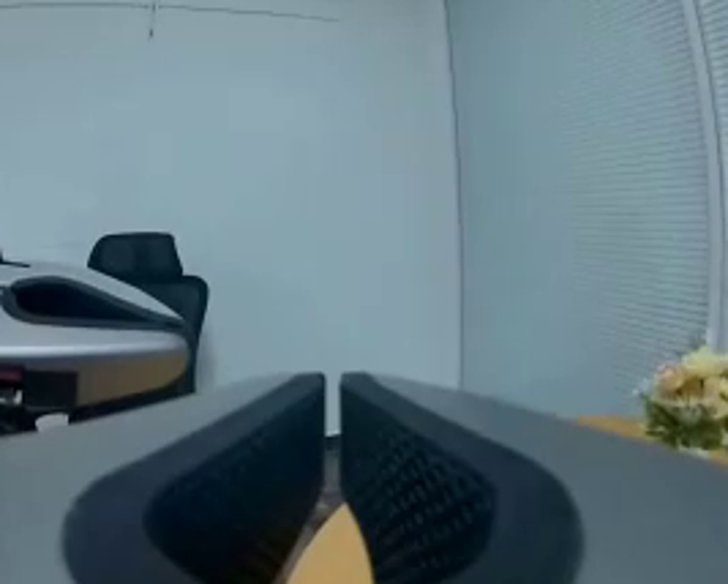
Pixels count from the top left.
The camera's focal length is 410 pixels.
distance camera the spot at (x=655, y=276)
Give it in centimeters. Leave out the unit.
101.8
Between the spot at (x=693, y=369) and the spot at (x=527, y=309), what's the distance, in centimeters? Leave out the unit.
113.6
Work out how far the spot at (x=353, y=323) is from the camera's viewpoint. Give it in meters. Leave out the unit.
1.926
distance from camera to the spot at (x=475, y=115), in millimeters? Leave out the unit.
1590
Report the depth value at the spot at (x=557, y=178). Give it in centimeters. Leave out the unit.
127.8
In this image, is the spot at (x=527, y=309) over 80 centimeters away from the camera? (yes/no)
Yes
